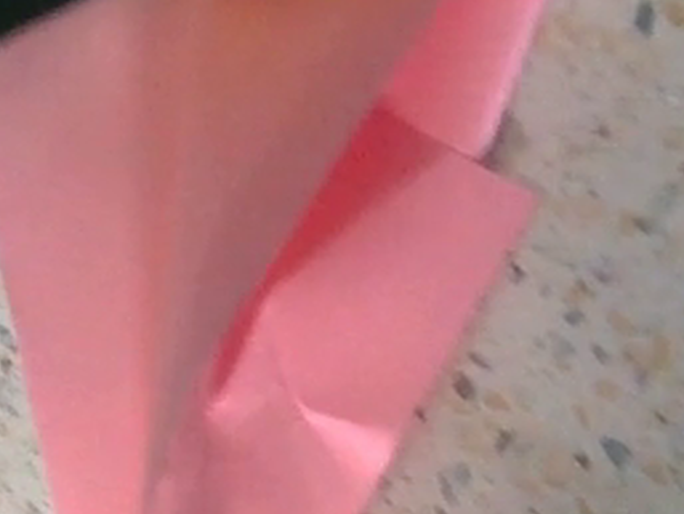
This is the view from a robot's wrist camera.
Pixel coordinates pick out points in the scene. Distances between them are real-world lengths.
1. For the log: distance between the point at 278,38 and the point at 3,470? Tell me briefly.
Somewhere around 77 mm.
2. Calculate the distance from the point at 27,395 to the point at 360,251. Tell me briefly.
I get 61 mm.
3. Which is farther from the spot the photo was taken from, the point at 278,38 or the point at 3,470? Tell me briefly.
The point at 3,470 is farther.
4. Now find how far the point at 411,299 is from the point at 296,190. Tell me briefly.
Just about 19 mm.
